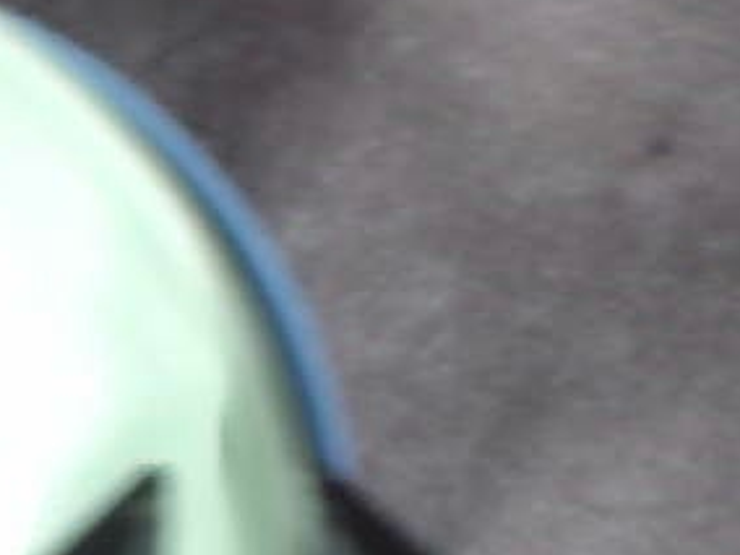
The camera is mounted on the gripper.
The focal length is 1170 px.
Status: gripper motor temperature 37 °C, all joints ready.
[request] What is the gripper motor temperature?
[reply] The gripper motor temperature is 37 °C.
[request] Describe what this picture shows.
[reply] A blurry close-up shows a pale green and white rounded object with a blue edge on the left, dark shapes along the bottom, and a mottled grey-brown surface behind.
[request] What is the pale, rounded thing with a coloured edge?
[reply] It looks like part of a round dish, perhaps a bowl or plate, but it is too blurry and cut off to be sure.
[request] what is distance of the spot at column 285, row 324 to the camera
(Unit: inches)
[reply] 5.3 inches.
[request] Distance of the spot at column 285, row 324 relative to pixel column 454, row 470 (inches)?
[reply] My estimate is 2.5 inches.
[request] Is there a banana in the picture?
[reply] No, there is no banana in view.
